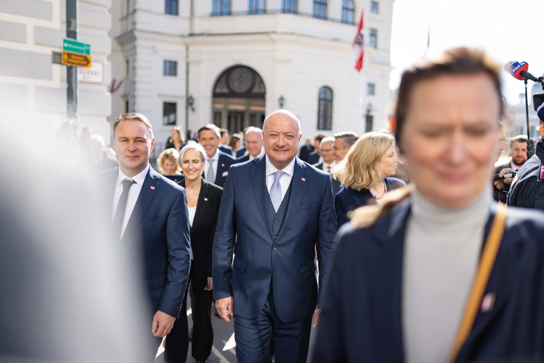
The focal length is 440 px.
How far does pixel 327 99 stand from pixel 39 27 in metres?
19.4

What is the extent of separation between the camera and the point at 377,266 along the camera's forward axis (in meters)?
1.28

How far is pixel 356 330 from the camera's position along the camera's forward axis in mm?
1304

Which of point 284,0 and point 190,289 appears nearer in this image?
point 190,289

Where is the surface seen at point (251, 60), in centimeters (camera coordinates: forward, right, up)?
(2448, -116, 679)

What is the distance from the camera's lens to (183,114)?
86.4 feet

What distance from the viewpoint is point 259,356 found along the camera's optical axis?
3.23 meters

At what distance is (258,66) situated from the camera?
24.4m

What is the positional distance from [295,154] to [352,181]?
2.27 feet

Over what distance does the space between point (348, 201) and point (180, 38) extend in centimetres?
2434

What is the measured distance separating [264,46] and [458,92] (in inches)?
949

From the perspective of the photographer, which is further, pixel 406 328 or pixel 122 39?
pixel 122 39

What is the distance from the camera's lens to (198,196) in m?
4.74

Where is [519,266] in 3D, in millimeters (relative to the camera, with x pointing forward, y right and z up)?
(1140, 647, -223)

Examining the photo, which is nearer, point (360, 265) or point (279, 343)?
point (360, 265)

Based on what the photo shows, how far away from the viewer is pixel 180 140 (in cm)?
1031

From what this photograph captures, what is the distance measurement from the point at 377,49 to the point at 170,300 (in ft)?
118

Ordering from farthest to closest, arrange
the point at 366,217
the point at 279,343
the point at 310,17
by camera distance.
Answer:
the point at 310,17 → the point at 279,343 → the point at 366,217

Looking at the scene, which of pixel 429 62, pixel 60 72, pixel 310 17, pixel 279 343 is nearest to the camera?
pixel 429 62

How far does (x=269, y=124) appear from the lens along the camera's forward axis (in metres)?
3.43

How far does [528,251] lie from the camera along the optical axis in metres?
1.14

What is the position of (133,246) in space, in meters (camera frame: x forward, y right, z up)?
(2.94, -0.93, -0.44)

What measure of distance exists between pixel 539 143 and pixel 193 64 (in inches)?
963
